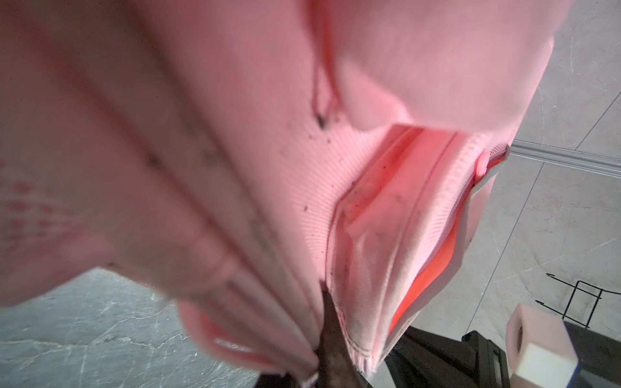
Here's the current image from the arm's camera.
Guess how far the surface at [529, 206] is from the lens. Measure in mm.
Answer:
679 millimetres
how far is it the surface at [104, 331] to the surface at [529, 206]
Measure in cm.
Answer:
97.8 centimetres
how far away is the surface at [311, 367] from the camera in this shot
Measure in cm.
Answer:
6.5 centimetres
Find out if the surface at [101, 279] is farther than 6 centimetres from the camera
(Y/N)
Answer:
Y
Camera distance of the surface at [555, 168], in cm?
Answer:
67.5 centimetres
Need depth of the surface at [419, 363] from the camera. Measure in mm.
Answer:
174 millimetres
